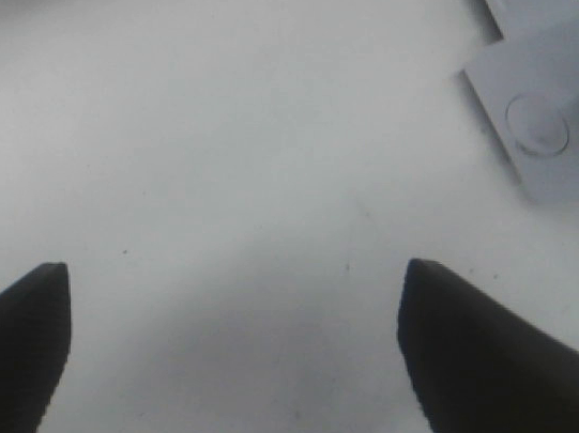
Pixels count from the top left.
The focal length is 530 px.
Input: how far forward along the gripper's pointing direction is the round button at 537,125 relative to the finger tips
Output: Something like 15.4 centimeters.
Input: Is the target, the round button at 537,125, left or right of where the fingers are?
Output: Right, I think.
